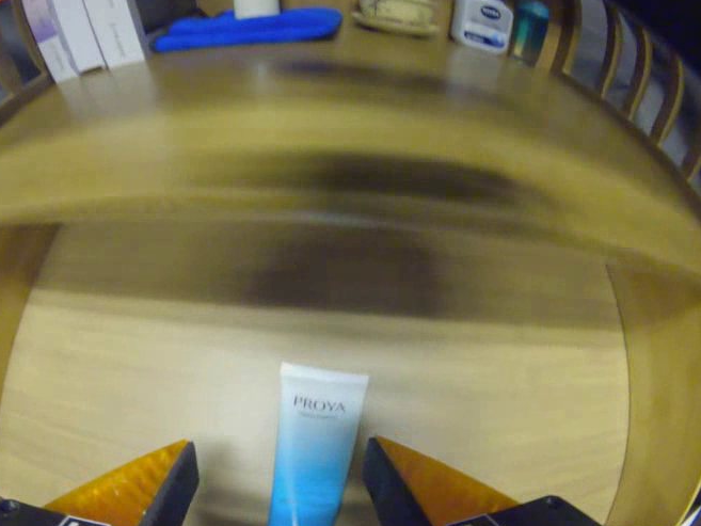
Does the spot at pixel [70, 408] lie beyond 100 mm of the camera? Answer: yes
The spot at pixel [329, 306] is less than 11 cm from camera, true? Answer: no
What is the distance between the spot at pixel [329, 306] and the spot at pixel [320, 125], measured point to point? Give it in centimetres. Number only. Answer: 12.7
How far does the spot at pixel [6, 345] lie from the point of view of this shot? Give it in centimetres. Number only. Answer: 14.7
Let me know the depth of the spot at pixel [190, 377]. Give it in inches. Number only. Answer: 6.7
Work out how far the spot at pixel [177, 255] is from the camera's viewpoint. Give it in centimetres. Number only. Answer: 21.7
